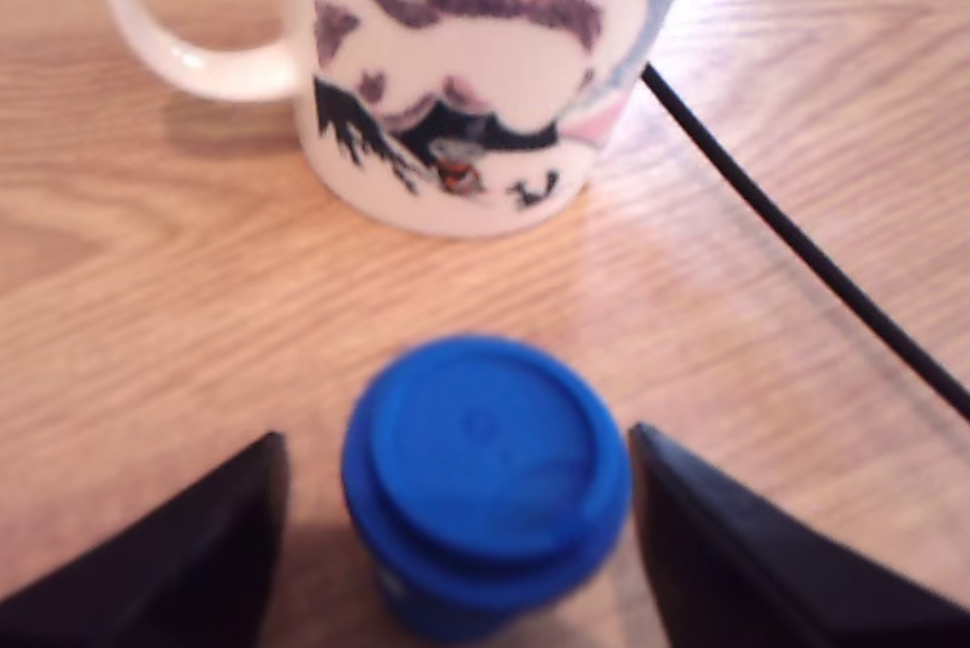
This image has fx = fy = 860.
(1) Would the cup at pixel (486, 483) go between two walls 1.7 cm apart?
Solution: No.
